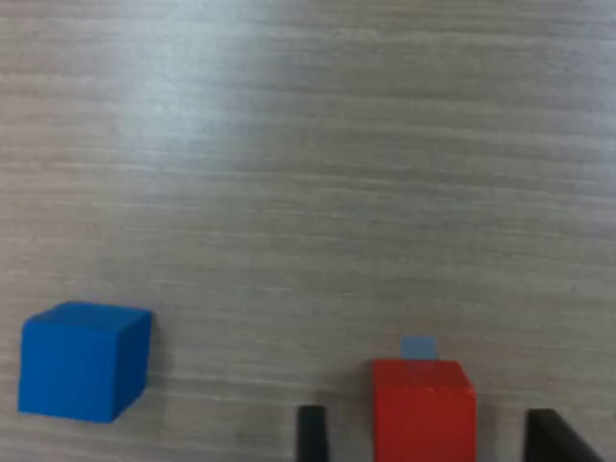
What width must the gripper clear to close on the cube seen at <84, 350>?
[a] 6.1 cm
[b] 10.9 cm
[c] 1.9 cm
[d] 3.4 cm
d
